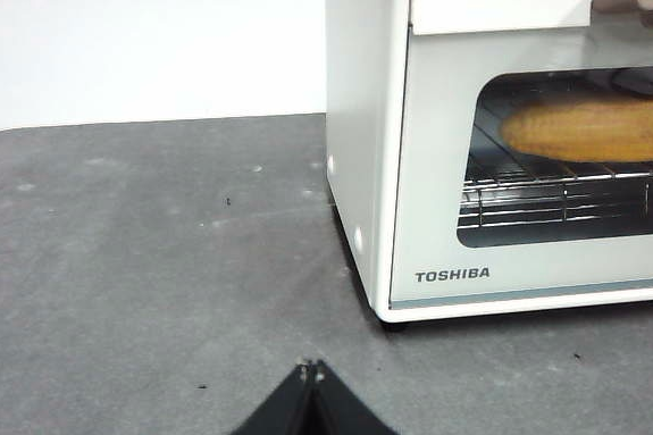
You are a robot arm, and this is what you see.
| lateral move to align with the corn | right by 5.4in |
| the cream-white boxy toaster oven lateral offset from jaws | right by 2.2in |
| the cream-white boxy toaster oven z-depth | 9.2in |
| fingers to the corn forward along the tool axis | 5.6in |
